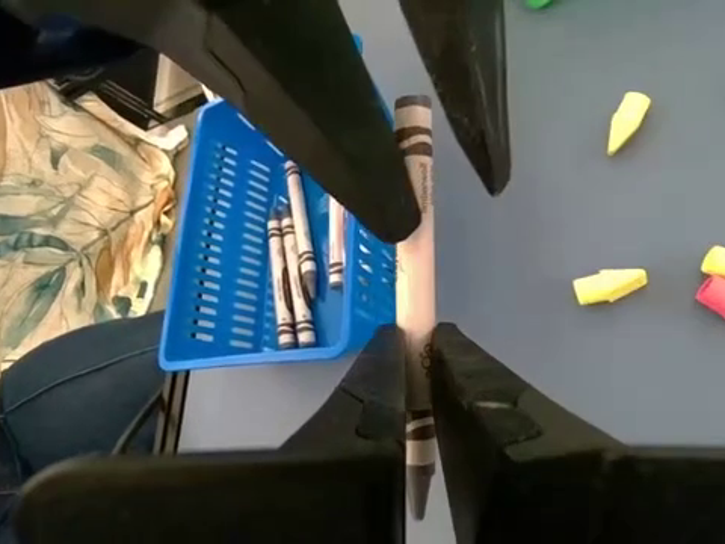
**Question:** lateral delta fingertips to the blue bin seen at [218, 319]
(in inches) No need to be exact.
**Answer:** Left 4in.

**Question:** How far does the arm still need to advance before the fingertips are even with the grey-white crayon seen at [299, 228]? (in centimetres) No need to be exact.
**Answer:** Around 17cm.

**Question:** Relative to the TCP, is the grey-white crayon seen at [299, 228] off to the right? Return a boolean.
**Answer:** False

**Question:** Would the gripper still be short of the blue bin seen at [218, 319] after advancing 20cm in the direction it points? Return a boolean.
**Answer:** False

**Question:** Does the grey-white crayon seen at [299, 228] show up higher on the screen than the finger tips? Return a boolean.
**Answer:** True.

